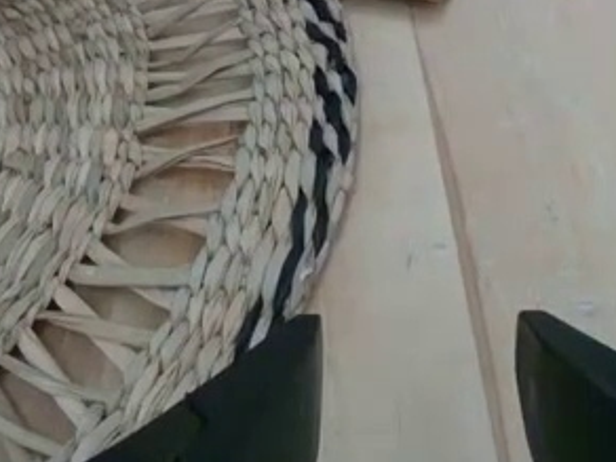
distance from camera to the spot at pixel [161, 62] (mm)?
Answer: That's 218 mm.
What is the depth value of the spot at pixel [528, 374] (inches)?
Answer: Its depth is about 3.8 in.
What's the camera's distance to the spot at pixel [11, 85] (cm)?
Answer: 22.7 cm, roughly.
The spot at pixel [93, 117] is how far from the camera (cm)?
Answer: Somewhere near 21.1 cm.
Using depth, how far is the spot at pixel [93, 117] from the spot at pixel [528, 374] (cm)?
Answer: It comes to 15.9 cm.
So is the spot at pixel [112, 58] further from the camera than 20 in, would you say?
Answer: no
